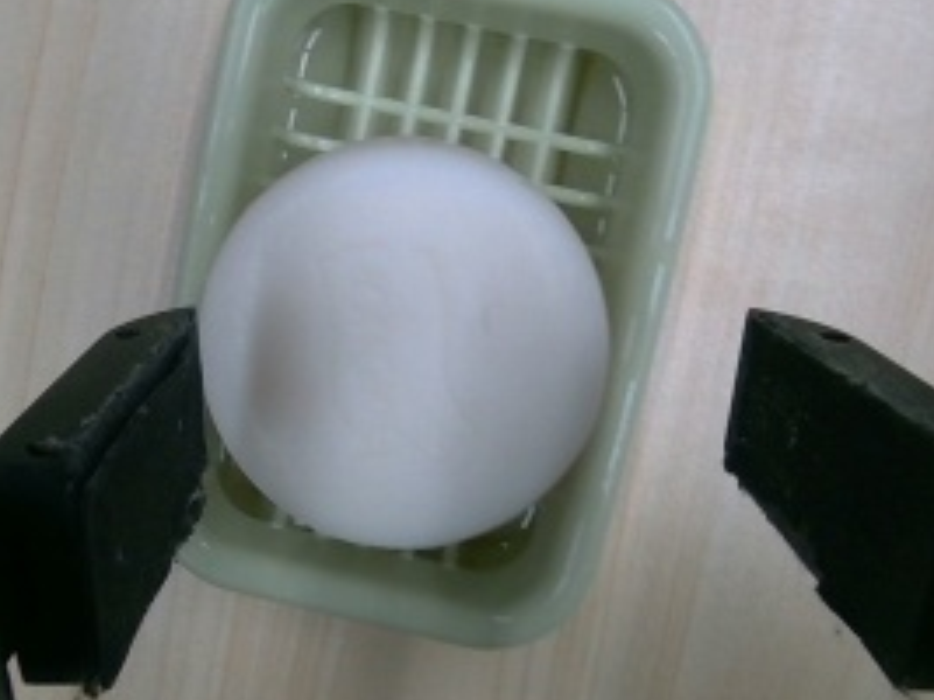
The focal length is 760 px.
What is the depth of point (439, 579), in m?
0.146
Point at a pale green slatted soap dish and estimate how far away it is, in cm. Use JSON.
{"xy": [404, 36], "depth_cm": 14.6}
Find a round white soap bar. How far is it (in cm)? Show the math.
Location: (404, 316)
Endpoints: (404, 141), (404, 547)
Size in the image = 547 − 141 = 406 px
True size ≈ 6.3 cm
Depth = focal length × true size / size in the image = 760 × 6.3 / 406 = 11.8 cm
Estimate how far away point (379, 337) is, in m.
0.114
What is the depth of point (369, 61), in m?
0.148
